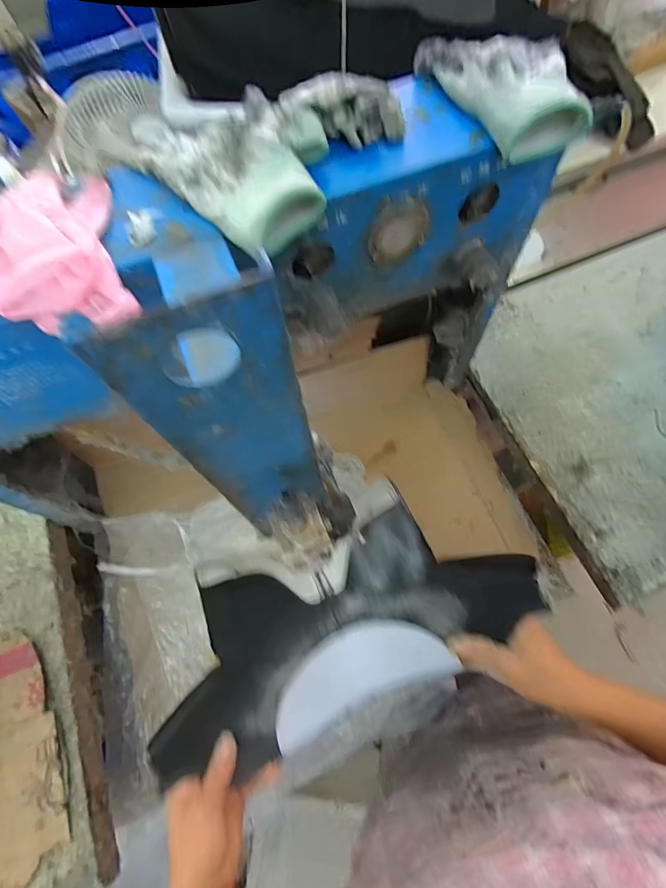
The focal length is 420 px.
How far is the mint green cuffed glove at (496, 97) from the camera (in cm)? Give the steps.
Edges: (418, 47), (592, 127)
Physical size ≈ 16.4 cm
Size in the image = sqrt((592 - 418)^2 + (127 - 47)^2) = 192 px
Depth = focal length * physical size / size in the image = 420 * 16.4 / 192 = 35.9 cm
